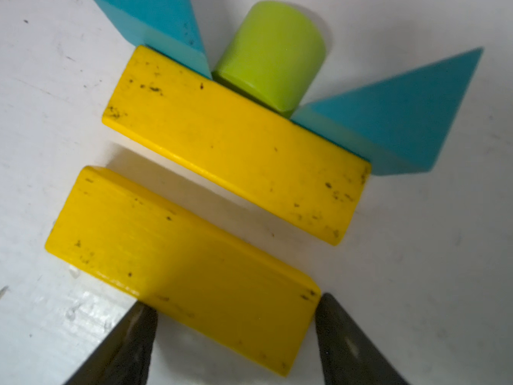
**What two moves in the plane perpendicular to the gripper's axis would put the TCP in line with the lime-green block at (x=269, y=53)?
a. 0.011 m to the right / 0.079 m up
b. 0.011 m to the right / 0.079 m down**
a. 0.011 m to the right / 0.079 m up

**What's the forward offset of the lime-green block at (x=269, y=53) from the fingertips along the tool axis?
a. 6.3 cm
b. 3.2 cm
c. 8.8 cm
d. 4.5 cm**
b. 3.2 cm

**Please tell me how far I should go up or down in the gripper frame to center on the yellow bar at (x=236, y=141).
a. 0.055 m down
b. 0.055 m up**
b. 0.055 m up

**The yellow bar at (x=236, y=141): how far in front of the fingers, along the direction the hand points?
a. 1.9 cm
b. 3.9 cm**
a. 1.9 cm

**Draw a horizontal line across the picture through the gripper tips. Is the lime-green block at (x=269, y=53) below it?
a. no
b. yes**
a. no

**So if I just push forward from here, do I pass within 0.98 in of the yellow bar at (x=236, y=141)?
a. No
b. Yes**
a. No

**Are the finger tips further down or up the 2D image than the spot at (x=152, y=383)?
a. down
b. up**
b. up

